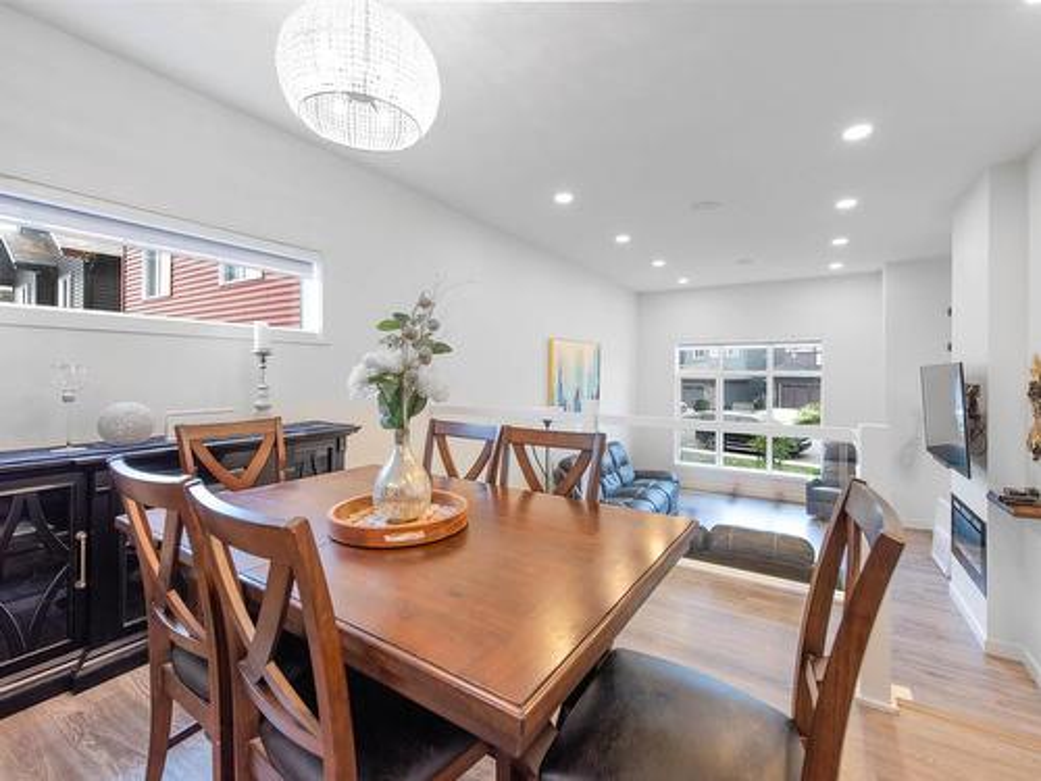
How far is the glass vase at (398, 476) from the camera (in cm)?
142.8
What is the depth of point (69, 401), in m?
2.057
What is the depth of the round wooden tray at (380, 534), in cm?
135.3
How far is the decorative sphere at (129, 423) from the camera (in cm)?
207.6
